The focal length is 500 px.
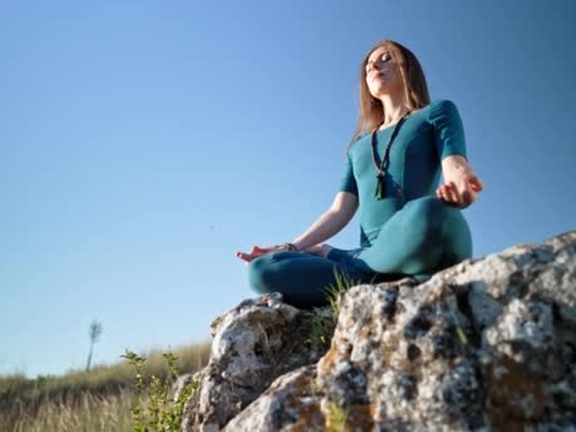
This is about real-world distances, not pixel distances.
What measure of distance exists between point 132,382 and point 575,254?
1381 centimetres

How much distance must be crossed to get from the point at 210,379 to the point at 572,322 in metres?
1.58

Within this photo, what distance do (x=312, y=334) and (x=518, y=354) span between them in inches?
47.2

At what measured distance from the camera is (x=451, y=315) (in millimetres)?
1547

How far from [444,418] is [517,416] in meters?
0.20

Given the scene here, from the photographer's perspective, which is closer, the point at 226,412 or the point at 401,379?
the point at 401,379

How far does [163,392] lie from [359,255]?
1409 mm

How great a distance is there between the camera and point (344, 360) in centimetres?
167

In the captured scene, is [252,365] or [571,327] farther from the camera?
[252,365]

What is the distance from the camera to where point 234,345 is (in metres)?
2.40

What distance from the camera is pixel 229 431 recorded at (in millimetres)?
1760

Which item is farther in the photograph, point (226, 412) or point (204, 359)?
point (204, 359)

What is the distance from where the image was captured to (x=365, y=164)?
349 cm

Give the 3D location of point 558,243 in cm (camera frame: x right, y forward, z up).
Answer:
(90, 167, -9)

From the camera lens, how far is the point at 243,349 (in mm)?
2401

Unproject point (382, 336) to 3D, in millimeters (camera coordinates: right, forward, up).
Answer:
(306, 1630, -393)

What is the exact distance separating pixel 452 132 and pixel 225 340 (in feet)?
5.99

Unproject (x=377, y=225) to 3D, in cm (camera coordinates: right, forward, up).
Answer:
(58, 327, -6)

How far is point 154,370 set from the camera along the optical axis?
12.9 metres

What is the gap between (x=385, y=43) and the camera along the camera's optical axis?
3.81 meters

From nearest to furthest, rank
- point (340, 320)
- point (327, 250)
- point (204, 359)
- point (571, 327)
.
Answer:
point (571, 327) → point (340, 320) → point (327, 250) → point (204, 359)

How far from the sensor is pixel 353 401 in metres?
1.55

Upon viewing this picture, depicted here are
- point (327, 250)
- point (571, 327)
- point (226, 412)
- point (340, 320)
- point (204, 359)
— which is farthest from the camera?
point (204, 359)
